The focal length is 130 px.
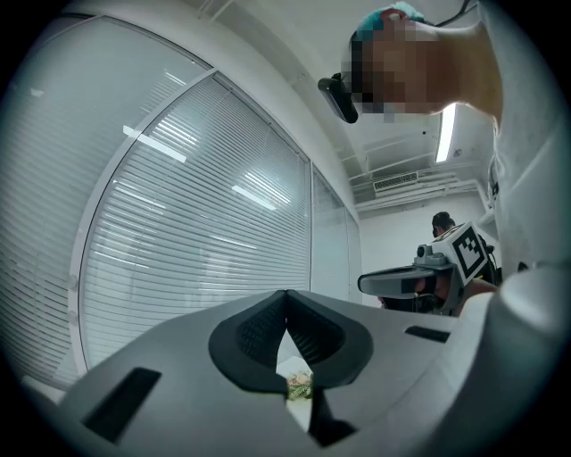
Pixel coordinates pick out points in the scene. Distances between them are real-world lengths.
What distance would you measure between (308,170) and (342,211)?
0.934 m

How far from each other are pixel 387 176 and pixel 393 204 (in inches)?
23.20

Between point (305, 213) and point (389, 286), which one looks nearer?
point (389, 286)

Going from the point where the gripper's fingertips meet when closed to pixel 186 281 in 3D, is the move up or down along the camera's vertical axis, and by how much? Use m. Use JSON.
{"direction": "down", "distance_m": 0.125}

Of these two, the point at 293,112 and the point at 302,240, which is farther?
the point at 293,112

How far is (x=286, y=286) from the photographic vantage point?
727 millimetres

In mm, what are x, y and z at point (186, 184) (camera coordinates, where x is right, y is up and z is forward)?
(-358, 155, 404)

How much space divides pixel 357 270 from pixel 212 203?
2335 mm

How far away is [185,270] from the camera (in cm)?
37.2

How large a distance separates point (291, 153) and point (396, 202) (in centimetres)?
244.6

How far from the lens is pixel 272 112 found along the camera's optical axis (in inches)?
32.35

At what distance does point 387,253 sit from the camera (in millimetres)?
2315

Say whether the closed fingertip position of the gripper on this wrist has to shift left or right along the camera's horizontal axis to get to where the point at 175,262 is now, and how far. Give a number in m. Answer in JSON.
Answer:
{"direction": "left", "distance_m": 0.362}

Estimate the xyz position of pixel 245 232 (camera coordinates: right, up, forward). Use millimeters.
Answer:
(-180, -22, 584)

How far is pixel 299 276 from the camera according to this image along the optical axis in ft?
2.729

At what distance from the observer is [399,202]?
7.109 ft

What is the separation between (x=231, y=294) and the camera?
1.585 ft

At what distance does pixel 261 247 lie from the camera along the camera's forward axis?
2.099 ft

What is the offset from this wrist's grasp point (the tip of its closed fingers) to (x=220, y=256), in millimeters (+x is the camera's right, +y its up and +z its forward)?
(-258, -58, 370)

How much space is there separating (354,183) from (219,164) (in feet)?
9.878

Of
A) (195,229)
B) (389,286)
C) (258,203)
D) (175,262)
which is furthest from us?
(258,203)

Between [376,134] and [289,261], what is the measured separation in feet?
8.102

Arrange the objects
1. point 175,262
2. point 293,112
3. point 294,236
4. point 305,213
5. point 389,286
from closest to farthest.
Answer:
point 389,286
point 175,262
point 294,236
point 305,213
point 293,112

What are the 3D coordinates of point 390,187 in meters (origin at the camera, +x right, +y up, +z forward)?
(1.953, 0.748, 2.106)

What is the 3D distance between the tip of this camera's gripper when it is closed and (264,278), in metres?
0.558

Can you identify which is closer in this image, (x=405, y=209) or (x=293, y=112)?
(x=293, y=112)

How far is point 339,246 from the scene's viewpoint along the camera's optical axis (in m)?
1.475
